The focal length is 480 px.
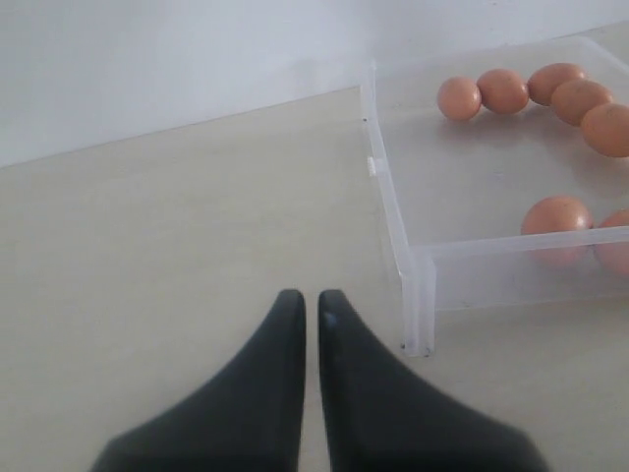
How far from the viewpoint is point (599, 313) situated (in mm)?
292

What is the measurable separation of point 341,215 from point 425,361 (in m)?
0.16

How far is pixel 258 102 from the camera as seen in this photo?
0.65 m

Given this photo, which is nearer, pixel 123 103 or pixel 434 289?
pixel 434 289

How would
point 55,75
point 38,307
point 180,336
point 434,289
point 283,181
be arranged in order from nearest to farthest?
point 434,289
point 180,336
point 38,307
point 283,181
point 55,75

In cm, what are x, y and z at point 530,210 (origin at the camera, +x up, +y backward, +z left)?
(0.2, -32.8, -14.6)

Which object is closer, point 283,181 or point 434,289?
point 434,289

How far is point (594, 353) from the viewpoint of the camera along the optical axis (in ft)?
0.89

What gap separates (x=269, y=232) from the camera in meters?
0.41

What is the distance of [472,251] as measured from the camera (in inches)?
9.72

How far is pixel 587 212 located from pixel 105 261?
14.62 inches

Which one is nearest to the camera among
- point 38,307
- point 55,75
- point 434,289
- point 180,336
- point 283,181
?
point 434,289

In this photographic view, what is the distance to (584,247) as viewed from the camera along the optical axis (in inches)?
10.46

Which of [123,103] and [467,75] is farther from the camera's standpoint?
[123,103]

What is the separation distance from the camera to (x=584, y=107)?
1.392ft

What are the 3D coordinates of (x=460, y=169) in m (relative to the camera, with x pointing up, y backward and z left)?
(0.040, -0.438, -0.133)

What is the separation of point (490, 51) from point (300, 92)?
0.798 ft

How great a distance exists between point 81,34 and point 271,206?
32.2cm

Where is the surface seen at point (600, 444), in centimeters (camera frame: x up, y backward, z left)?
(-11.0, -23.3, -13.7)

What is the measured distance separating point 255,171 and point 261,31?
0.20m

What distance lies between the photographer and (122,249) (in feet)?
1.41

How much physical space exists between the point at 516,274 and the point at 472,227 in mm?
94

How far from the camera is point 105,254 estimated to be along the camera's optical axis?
42.8cm
